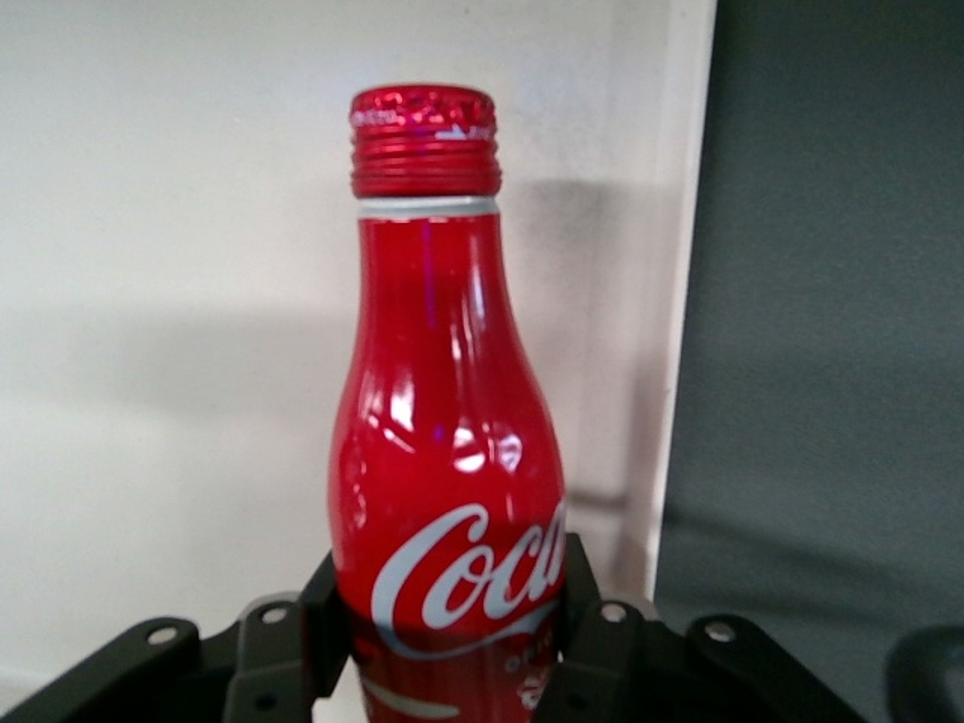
### Hey, the place where the red cap at (x=424, y=136) is: how would the bottle at (x=446, y=508) have to move to get there, in the camera's left/right, up/down and forward/back? Measure in mm.
Left: 3 millimeters, up: 61 millimeters, back: 7 millimeters

### Is the red cap at (x=424, y=136) too wide for the robot's fingers, which open to 40 millimeters?
No

